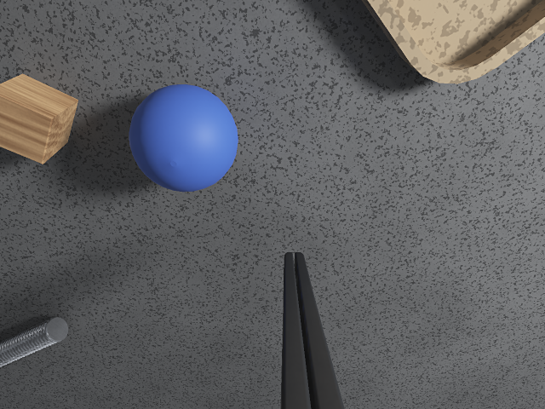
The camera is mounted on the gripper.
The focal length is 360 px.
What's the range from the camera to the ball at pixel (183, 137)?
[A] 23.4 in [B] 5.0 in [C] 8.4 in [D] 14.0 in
B
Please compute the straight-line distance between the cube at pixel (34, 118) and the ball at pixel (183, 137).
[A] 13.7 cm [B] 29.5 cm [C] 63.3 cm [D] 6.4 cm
D
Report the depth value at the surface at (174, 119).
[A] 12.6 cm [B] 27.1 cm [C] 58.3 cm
A
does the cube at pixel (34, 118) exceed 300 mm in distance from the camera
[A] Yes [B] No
B
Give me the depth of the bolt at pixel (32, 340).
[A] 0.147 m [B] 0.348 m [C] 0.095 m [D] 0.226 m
D
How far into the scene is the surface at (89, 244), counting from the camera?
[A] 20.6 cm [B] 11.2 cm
A
